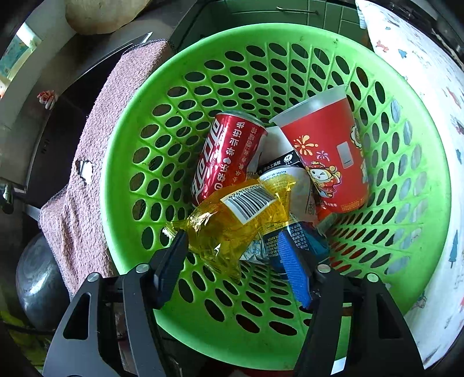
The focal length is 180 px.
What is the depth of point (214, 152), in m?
0.180
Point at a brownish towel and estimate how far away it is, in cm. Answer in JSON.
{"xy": [95, 144], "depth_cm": 15.6}
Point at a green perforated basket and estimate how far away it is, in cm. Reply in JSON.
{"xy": [116, 162], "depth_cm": 11.3}
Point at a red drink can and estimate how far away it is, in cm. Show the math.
Pixel: (226, 156)
Endpoints: (201, 152), (248, 168)
Size in pixels = √((248 − 201)² + (168 − 152)²) = 50 px
Real size ≈ 5.3 cm
Depth = focal length × real size ÷ size in pixels = 180 × 5.3 ÷ 50 = 19.1 cm
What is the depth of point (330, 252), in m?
0.186
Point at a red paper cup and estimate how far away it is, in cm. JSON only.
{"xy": [327, 150], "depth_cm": 13.6}
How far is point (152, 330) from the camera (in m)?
0.041
